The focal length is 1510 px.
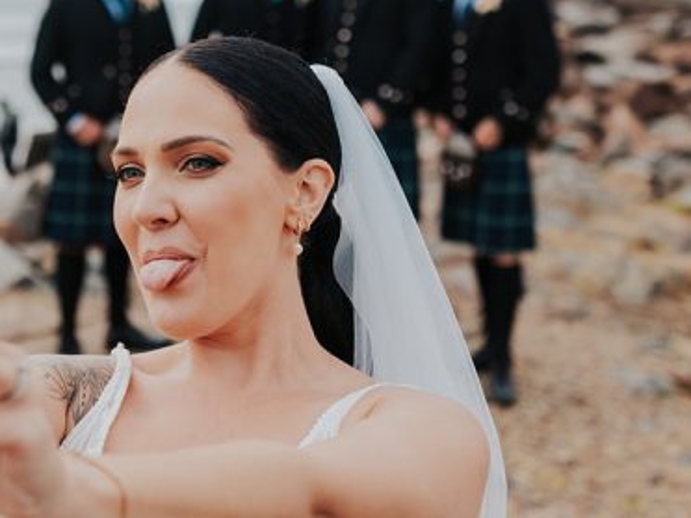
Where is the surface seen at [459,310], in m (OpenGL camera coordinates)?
(0.63, -0.29, -8.55)

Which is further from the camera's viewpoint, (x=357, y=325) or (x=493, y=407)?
(x=493, y=407)

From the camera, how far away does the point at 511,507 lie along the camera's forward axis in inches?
239

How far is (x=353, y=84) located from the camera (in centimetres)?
755

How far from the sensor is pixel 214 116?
1.99 m

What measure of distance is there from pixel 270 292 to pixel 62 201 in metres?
5.64

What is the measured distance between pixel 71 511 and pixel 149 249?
64 centimetres

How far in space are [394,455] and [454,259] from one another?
7.63 metres

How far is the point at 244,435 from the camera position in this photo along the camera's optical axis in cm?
207

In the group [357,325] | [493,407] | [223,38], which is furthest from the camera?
[493,407]

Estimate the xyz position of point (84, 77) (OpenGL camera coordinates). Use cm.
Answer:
(-135, 94, -769)

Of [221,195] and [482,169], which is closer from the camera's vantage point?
[221,195]

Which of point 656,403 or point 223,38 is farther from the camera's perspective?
point 656,403

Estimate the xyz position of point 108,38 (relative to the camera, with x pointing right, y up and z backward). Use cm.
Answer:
(-122, 114, -766)

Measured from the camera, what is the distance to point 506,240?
7411mm

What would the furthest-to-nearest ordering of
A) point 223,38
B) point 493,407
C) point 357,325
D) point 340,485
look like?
point 493,407, point 357,325, point 223,38, point 340,485

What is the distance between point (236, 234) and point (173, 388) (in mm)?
294

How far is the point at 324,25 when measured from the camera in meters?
7.80

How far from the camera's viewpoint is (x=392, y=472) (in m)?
1.81

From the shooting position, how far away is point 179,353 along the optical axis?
2263mm

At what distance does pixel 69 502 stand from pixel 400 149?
636cm

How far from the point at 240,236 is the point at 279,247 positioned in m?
0.12

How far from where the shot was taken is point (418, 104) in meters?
7.76
